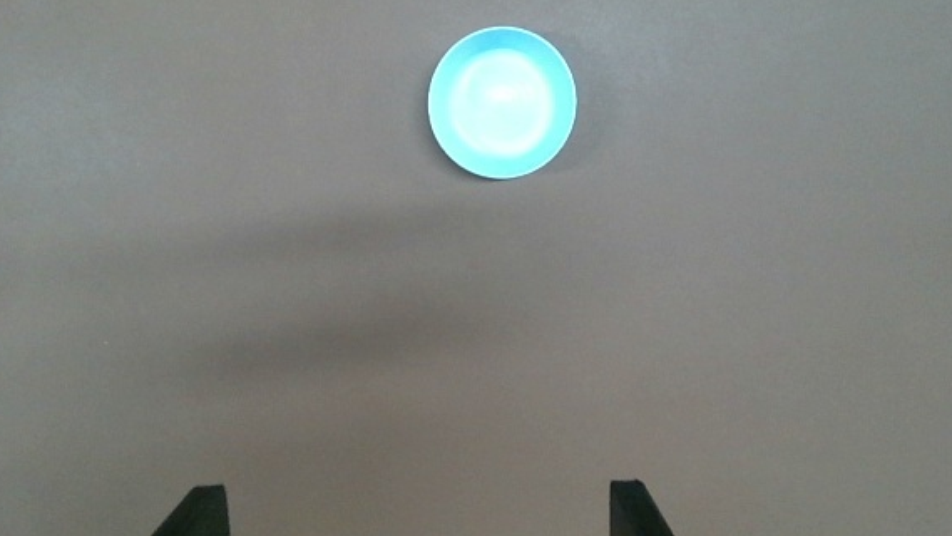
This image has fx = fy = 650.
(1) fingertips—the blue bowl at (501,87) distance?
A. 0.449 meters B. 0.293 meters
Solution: A.
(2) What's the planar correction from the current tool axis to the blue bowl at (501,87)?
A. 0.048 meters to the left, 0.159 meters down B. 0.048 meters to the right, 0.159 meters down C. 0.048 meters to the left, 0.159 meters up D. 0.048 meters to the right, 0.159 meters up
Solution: D.
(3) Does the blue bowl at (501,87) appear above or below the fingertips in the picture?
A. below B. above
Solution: B.
